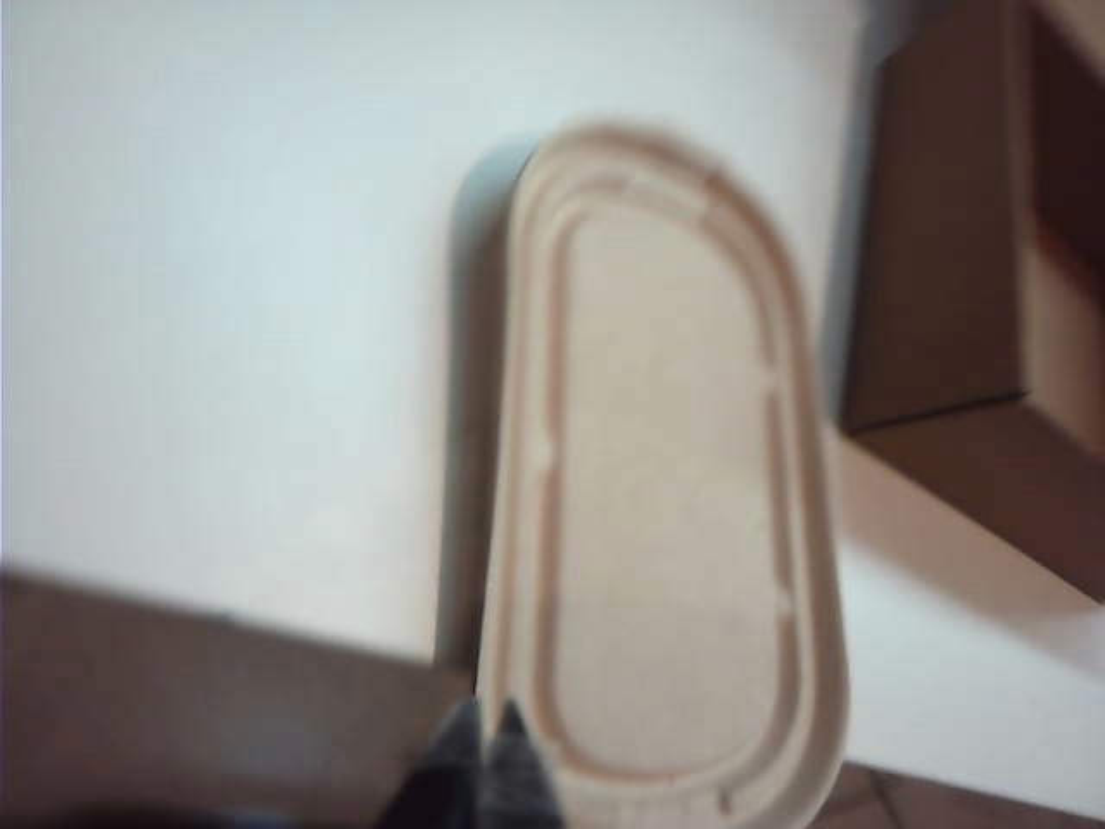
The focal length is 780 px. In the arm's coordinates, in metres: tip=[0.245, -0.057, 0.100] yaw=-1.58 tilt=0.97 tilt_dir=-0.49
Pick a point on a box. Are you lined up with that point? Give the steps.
Box: at (976, 372)
Where the gripper would land, going straight down: (297, 702)
Offset right in the picture ≈ 0.188 m
Offset up in the picture ≈ 0.101 m
Picture right, in the arm's axes = (cos(yaw), sin(yaw)) = (cos(-1.58), sin(-1.58)) = (-0.009, -1.000)
Picture up, in the arm's axes = (-sin(yaw), cos(yaw)) = (1.000, -0.009)
Move = offset right · picture right + offset up · picture up = 0.188 · (-0.009, -1.000) + 0.101 · (1.000, -0.009) = (0.099, -0.189) m
Target = tip + move = (0.245, -0.057) + (0.099, -0.189) = (0.344, -0.246) m
Length of the move = √(0.099² + (-0.189)²) = 0.213 m
Lined up (within 0.02 m)? 0.213 ≥ 0.02, so no
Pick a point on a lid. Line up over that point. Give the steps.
Lid: at (662, 620)
Where the gripper would land, going straight down: (297, 702)
Offset right in the picture ≈ 0.093 m
Offset up in the picture ≈ 0.020 m
Picture right, in the arm's axes = (cos(yaw), sin(yaw)) = (cos(-1.58), sin(-1.58)) = (-0.009, -1.000)
Picture up, in the arm's axes = (-sin(yaw), cos(yaw)) = (1.000, -0.009)
Move = offset right · picture right + offset up · picture up = 0.093 · (-0.009, -1.000) + 0.020 · (1.000, -0.009) = (0.019, -0.093) m
Target = tip + move = (0.245, -0.057) + (0.019, -0.093) = (0.264, -0.150) m
Length of the move = √(0.019² + (-0.093)²) = 0.095 m
Already lined up (within 0.02 m)? 0.095 ≥ 0.02, so no
